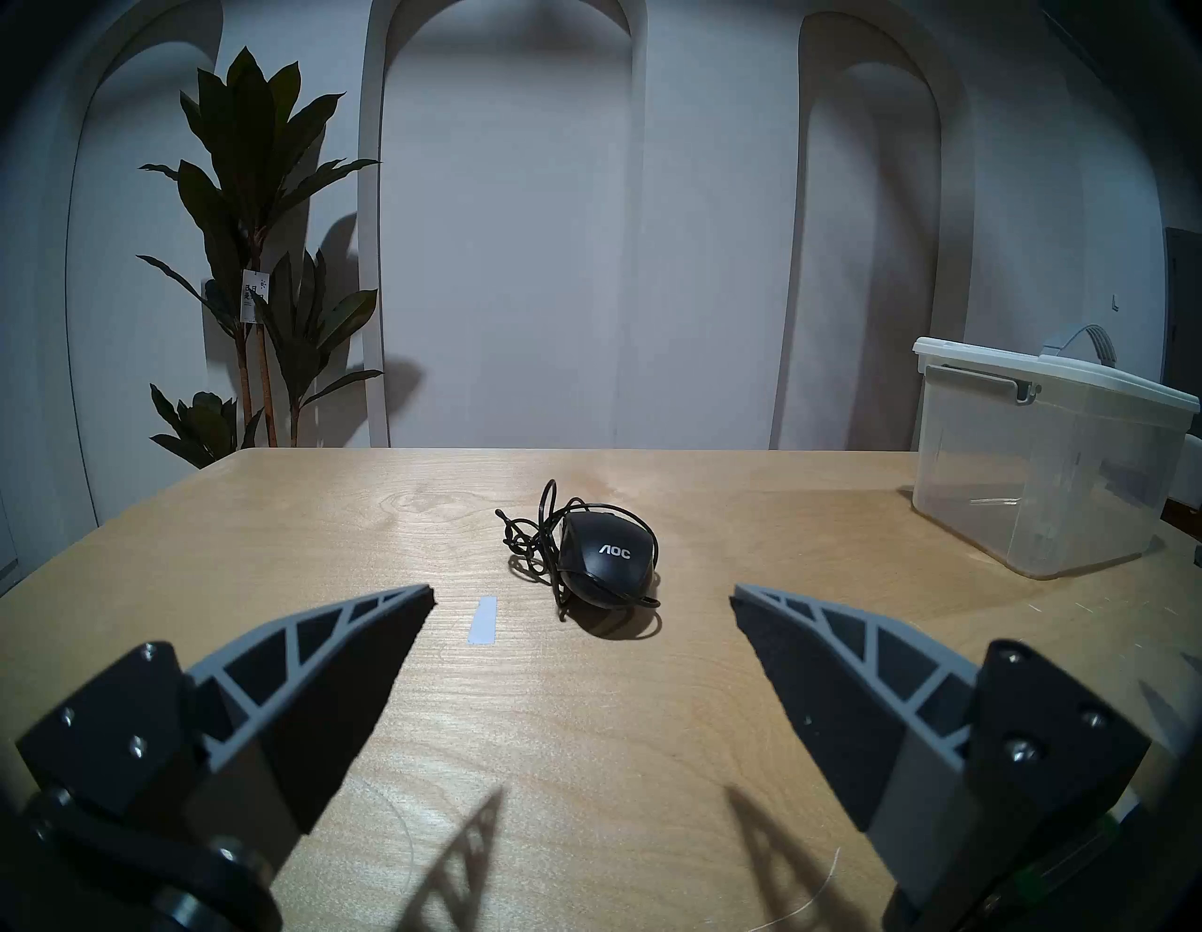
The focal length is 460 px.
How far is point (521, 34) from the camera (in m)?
1.234
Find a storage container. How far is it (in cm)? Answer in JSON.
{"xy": [1033, 470], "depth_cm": 29.1}
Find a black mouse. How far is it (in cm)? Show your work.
Location: (607, 555)
Opposite edges: (558, 559), (654, 559)
Apparent size = 654 − 558 = 96 px
Real size ≈ 5.3 cm
Depth = focal length × real size ÷ apparent size = 460 × 5.3 ÷ 96 = 25.4 cm
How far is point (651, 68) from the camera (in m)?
1.162
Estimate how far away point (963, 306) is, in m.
1.521
